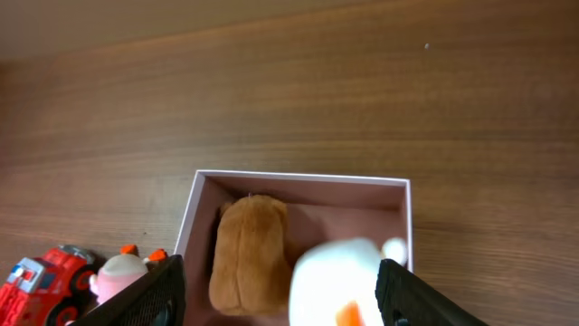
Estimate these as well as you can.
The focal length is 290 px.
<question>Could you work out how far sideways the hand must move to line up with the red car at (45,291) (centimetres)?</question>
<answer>About 26.7 centimetres left.</answer>
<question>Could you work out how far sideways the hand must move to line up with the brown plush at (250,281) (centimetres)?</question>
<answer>About 3.0 centimetres left.</answer>
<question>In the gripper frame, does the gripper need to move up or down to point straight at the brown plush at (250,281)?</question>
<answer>The gripper should go down.</answer>
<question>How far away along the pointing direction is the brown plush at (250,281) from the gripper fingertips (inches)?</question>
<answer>Looks like 4.0 inches.</answer>
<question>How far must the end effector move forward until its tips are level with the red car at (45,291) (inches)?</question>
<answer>About 6.2 inches along the axis.</answer>
